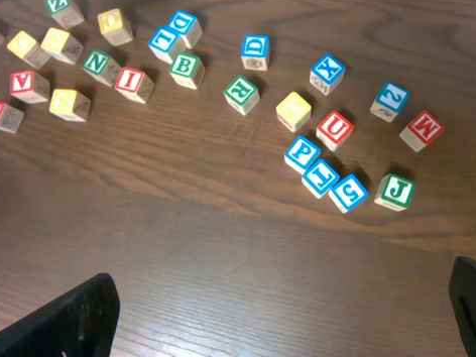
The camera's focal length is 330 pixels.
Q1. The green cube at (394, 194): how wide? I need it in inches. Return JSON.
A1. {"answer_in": 1.3}

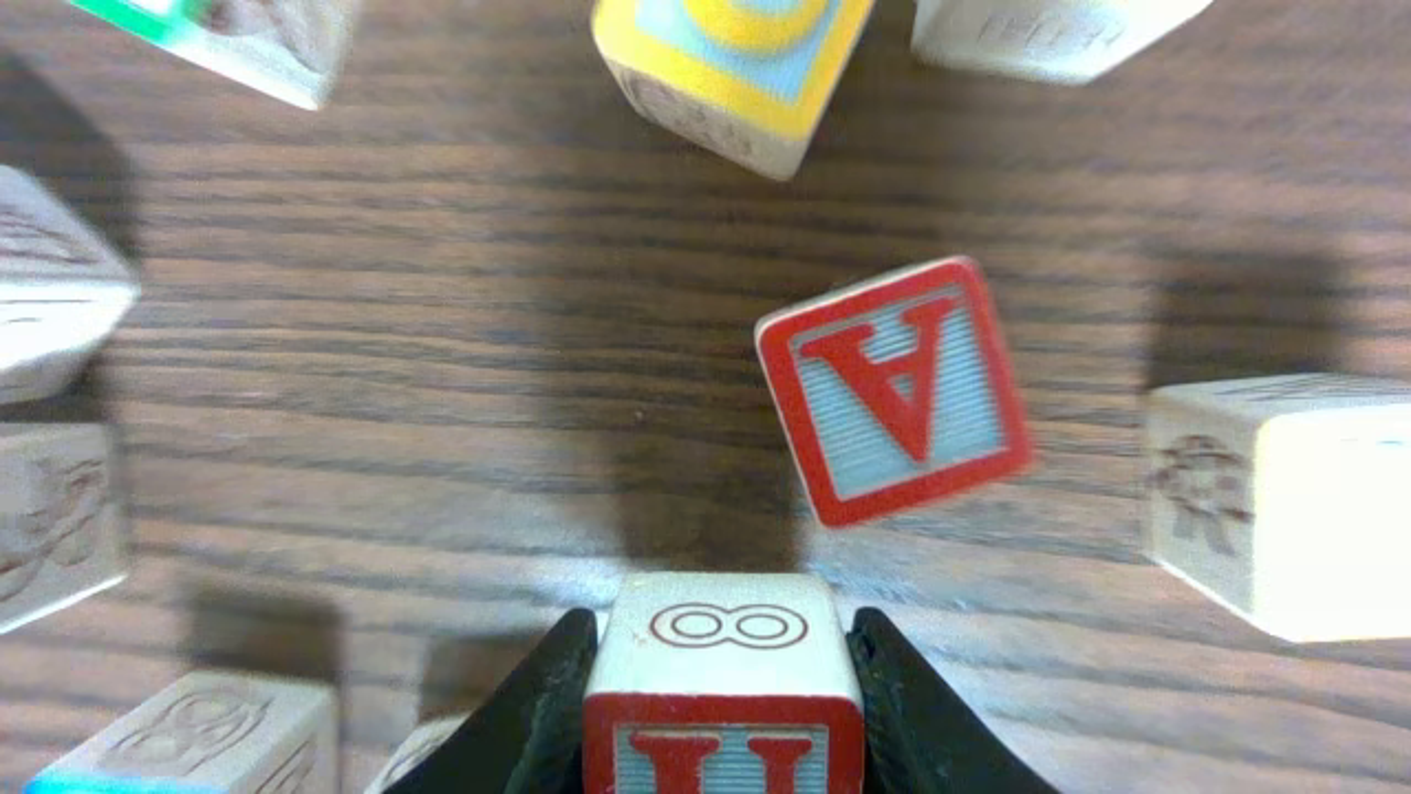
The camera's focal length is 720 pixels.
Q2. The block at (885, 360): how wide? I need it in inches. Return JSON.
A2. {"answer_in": 1.1}

